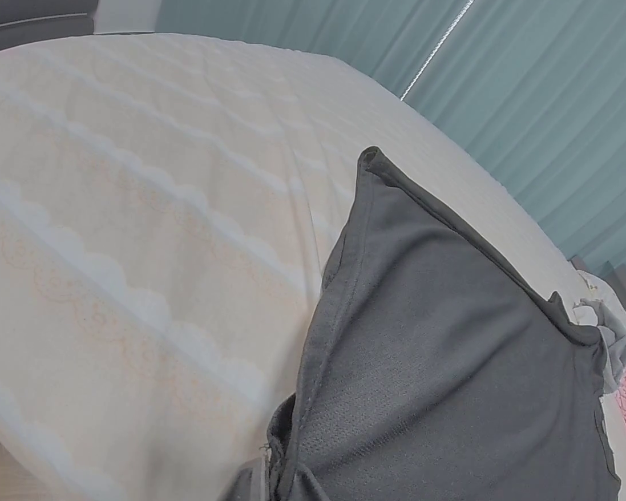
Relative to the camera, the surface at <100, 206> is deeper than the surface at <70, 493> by 7.7 cm.
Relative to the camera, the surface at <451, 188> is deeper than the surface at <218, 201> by 37.6 cm.
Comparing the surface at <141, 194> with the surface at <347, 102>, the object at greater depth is the surface at <347, 102>.
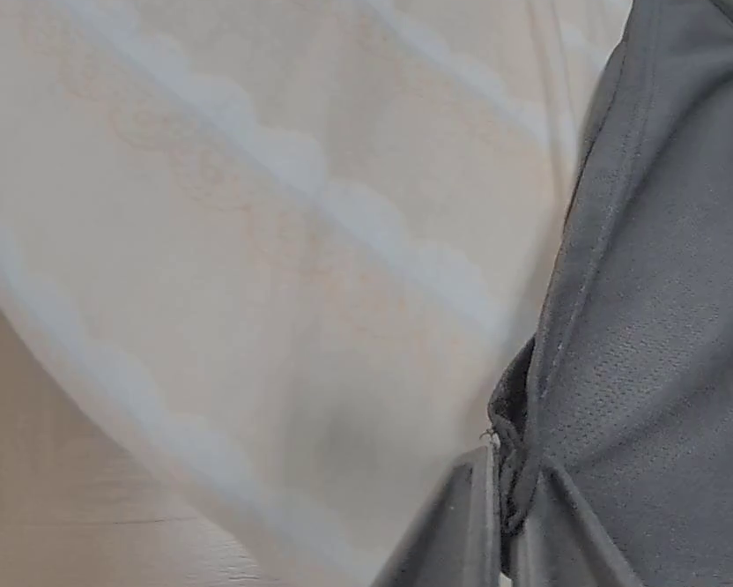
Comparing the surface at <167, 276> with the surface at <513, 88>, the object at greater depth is the surface at <513, 88>.
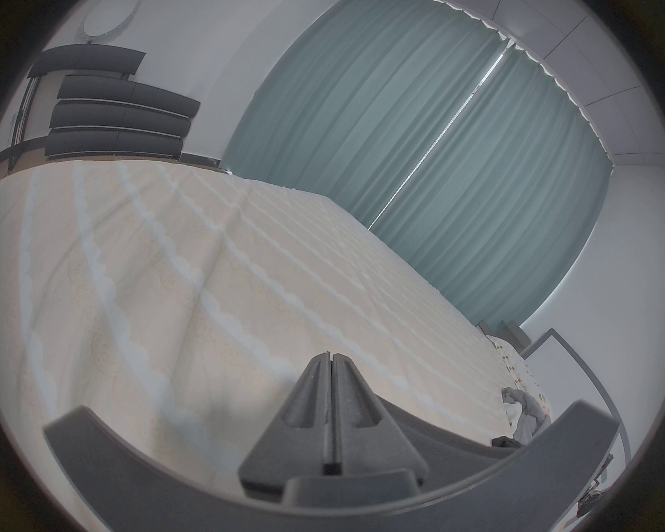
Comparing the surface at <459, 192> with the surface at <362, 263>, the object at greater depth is the surface at <459, 192>.
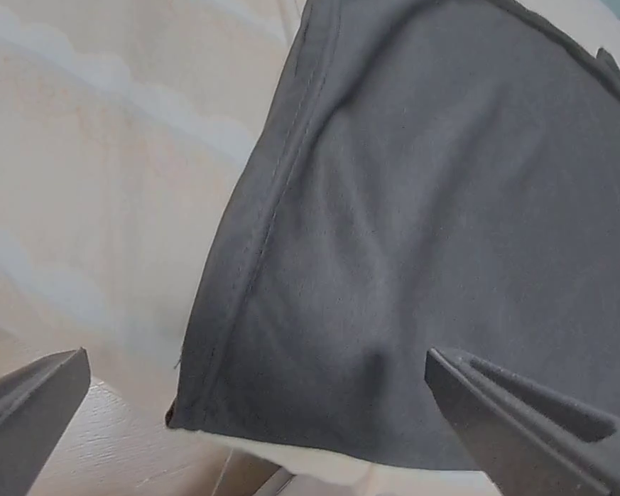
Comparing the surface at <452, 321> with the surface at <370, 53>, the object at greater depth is the surface at <370, 53>.
